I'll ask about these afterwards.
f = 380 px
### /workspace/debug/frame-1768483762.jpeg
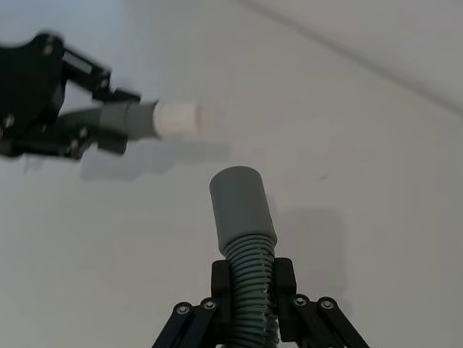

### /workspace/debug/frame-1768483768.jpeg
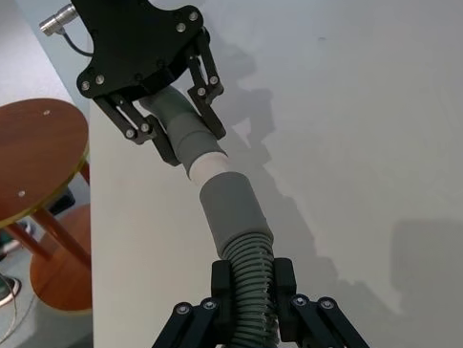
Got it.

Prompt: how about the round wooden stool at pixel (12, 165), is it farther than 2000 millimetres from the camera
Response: no

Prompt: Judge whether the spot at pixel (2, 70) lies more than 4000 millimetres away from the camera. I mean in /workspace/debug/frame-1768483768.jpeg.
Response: no

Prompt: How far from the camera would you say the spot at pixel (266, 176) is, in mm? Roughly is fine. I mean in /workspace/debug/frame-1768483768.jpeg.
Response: It's about 313 millimetres away.

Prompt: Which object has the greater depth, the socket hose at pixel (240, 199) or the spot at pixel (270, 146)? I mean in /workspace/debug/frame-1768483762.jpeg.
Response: The spot at pixel (270, 146) is farther.

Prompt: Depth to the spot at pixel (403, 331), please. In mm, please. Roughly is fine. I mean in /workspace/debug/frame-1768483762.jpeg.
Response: Close to 259 millimetres.

